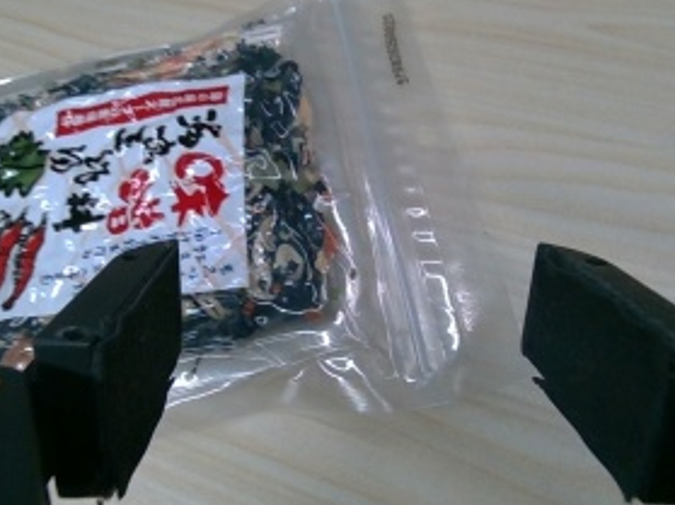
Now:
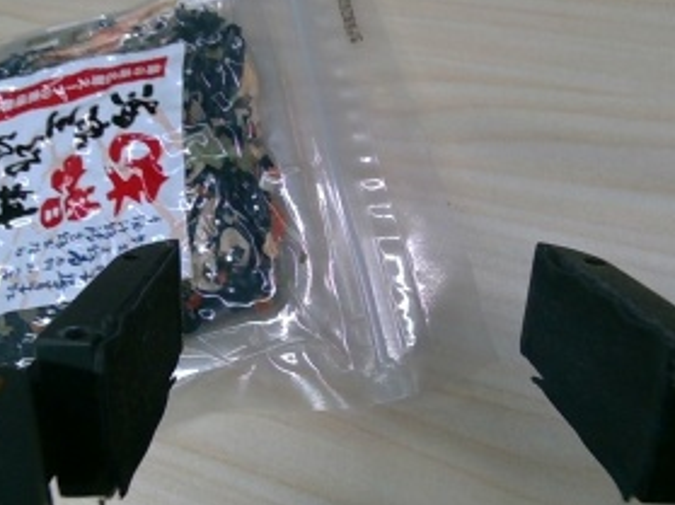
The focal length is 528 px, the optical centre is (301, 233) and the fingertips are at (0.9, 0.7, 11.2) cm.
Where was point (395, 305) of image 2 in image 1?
[436, 321]
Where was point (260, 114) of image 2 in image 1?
[314, 143]
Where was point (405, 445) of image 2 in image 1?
[442, 449]
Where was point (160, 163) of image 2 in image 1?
[222, 181]
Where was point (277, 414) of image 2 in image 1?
[323, 416]
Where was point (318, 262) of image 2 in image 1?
[367, 279]
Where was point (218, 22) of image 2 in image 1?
[276, 58]
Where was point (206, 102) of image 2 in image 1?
[265, 129]
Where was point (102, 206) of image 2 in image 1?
[167, 217]
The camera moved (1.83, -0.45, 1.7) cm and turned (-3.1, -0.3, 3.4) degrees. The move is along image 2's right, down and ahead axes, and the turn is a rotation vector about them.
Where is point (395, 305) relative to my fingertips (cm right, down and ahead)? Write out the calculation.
Same point in image 1: (436, 321)
Lens distortion: small
With the camera's turn undone = (436, 321) rotated by (3.1, 0.3, -3.4) degrees = (442, 284)
Shift in x = 442 - 395 = 47 px
Pixels from centre = 442 - 301 = 141 px
Depth = (focal length · move right - pixels from centre · move ahead) / shift = (528 · 1.83 - 141 · 1.7) / 47 = (966.24 - 239.7) / 47 = 726.54 / 47 = 15.5 cm
Right of the camera = (x - centre x) · depth / focal length = (395 - 301) · 15.5 / 528 = 2.8 cm
Down from the camera = (y - centre y) · depth / focal length = (305 - 233) · 15.5 / 528 = 2.1 cm
From the fingertips = (right, down, depth) - fingertips = (2.8, 2.1, 15.5) - (0.9, 0.7, 11.2) = (1.9, 1.4, 4.3) cm
Between the fingers? no
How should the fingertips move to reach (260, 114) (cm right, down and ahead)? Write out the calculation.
Same point in image 1: (314, 143)
Lens distortion: small
With the camera's turn undone = (314, 143) rotated by (3.1, 0.3, -3.4) degrees = (311, 113)
Shift in x = 311 - 260 = 51 px
Pixels from centre = 311 - 301 = 10 px
Depth = (focal length · move right - pixels from centre · move ahead) / shift = (528 · 1.83 - 10 · 1.7) / 51 = (966.24 - 17) / 51 = 949.24 / 51 = 18.6 cm
Right of the camera = (x - centre x) · depth / focal length = (260 - 301) · 18.6 / 528 = -1.4 cm
Down from the camera = (y - centre y) · depth / focal length = (114 - 233) · 18.6 / 528 = -4.2 cm
From the fingertips = (right, down, depth) - fingertips = (-1.4, -4.2, 18.6) - (0.9, 0.7, 11.2) = (-2.3, -4.9, 7.4) cm
Between the fingers? no
